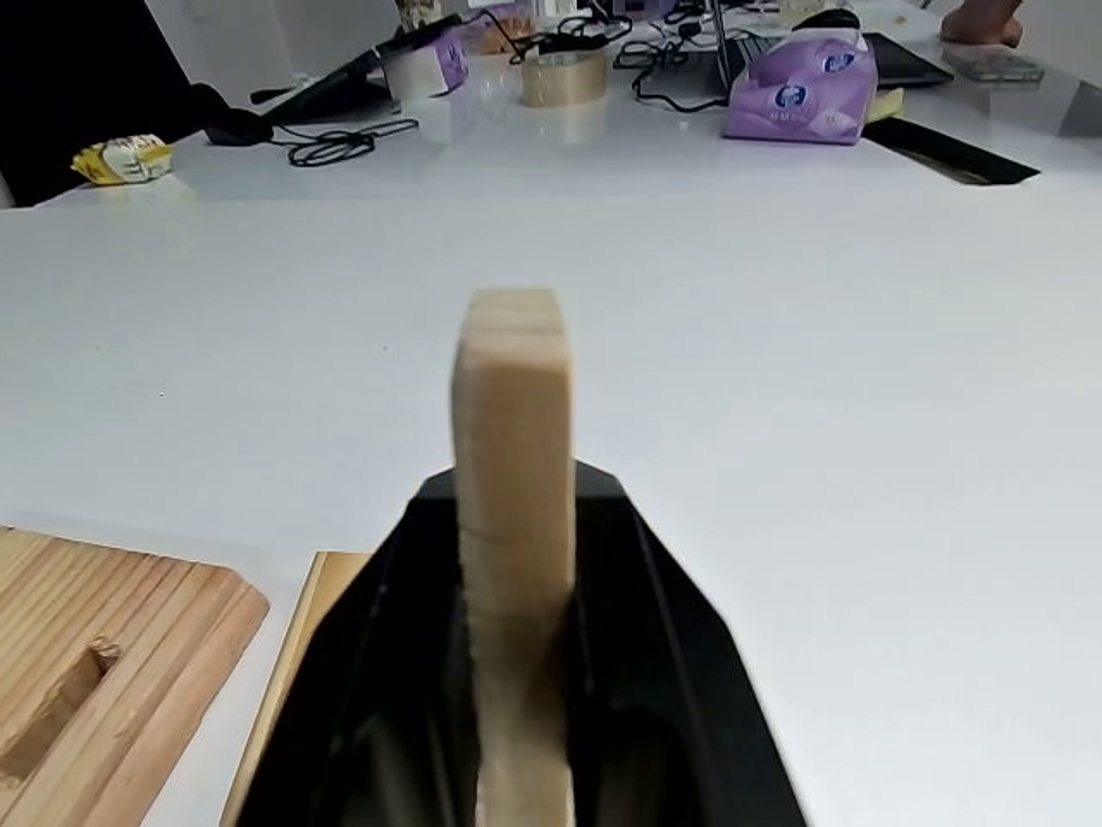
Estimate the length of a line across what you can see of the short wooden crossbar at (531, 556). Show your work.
Real size: about 1.4 cm
Opposite edges: (461, 558), (574, 556)
Size in pixels = sqrt((574 - 461)^2 + (558 - 556)^2) = 113 px
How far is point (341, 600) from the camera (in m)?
0.06
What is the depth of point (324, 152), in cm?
62.9
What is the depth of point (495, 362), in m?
0.06
